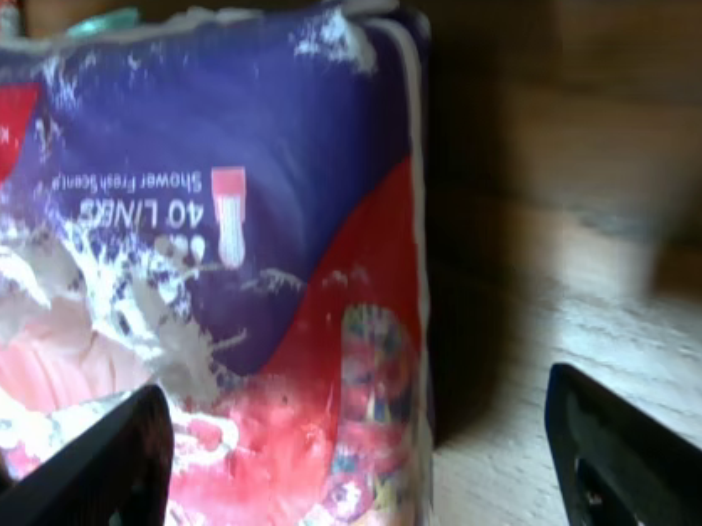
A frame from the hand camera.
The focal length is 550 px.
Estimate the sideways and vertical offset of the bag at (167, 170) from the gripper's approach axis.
You'd move 3.1 cm to the left and 3.9 cm up.

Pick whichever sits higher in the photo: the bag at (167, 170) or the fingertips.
The bag at (167, 170) is higher in the photo.

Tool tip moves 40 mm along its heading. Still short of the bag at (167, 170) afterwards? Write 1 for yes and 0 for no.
0

